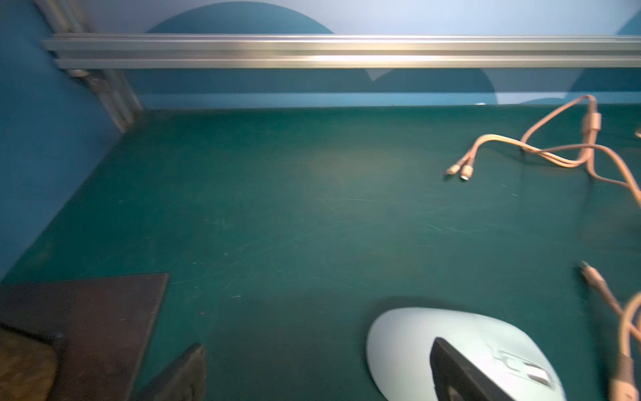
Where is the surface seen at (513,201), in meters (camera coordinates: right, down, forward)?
(0.216, -0.016, 0.245)

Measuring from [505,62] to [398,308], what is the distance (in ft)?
1.149

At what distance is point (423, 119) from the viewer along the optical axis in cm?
34.4

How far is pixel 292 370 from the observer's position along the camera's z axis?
14.9cm

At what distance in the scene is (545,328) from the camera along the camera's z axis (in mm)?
168

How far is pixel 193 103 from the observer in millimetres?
362

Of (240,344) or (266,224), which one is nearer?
(240,344)

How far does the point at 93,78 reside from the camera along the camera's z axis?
0.307 metres

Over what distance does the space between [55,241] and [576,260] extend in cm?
47.8

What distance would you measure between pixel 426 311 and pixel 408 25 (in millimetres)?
360

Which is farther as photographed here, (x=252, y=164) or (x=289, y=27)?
(x=289, y=27)

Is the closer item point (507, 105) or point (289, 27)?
point (289, 27)

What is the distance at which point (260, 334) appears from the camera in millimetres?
162

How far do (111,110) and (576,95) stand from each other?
0.744m

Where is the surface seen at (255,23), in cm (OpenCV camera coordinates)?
(-8.4, -24.9, 30.8)

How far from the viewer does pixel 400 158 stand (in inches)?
11.25

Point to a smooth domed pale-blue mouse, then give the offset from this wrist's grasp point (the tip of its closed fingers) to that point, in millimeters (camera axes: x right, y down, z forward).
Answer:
(405,343), offset (55, 22, 43)

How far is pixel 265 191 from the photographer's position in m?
0.248
